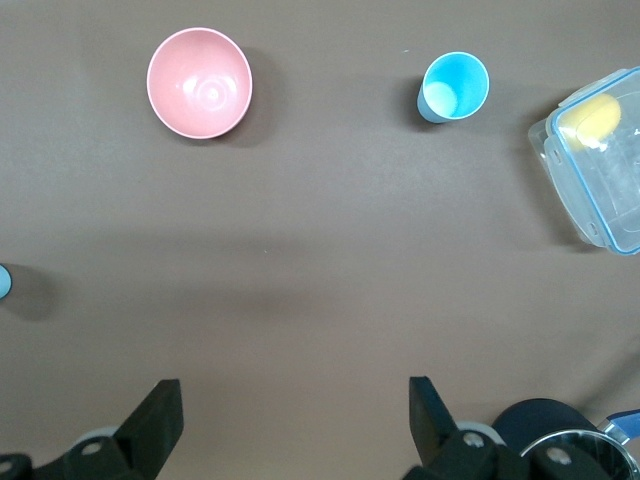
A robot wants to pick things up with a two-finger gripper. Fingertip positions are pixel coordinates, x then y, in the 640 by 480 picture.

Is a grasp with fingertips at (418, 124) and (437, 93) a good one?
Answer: Yes

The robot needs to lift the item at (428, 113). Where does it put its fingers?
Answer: [[421, 120], [436, 105]]

